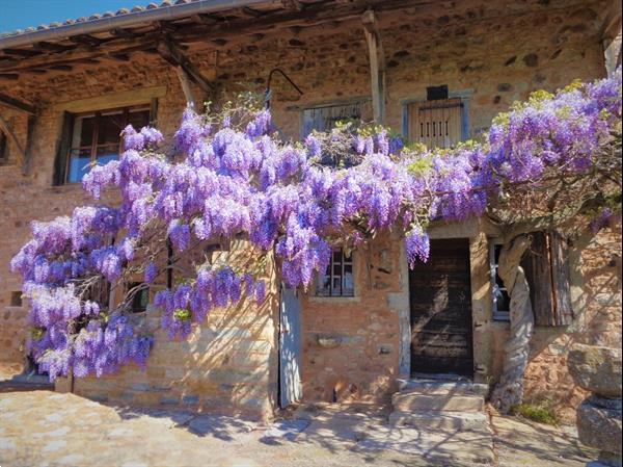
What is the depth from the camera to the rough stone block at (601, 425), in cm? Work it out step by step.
Opposite edges: (617, 400), (617, 453)
Physical span across the view ≈ 32.4 cm
Apparent span = 453 − 400 = 53 px
Focal length ≈ 460 px
Depth = focal length × physical span ÷ apparent span = 460 × 32.4 ÷ 53 = 281.2 cm
